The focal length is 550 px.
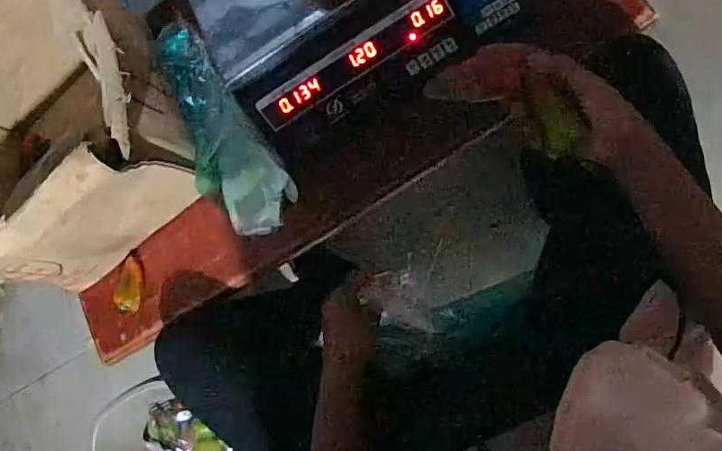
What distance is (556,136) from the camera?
446 millimetres

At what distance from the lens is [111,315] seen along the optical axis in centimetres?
71.4

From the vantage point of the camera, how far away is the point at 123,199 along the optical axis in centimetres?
53.0

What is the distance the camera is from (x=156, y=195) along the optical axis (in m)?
0.57

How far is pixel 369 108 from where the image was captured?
23.70 inches

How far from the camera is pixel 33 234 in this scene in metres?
0.50

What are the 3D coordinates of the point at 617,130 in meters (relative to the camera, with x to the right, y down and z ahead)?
(0.218, -0.075, 0.426)

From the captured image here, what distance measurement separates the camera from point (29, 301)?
1377 mm

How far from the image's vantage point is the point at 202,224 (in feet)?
2.18

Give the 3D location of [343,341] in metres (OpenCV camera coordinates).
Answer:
(-0.017, 0.116, 0.540)

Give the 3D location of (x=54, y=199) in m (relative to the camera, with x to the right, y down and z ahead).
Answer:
(-0.294, -0.015, 0.471)

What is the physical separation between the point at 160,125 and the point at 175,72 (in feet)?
0.26

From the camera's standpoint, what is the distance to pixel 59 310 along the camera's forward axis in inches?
55.03
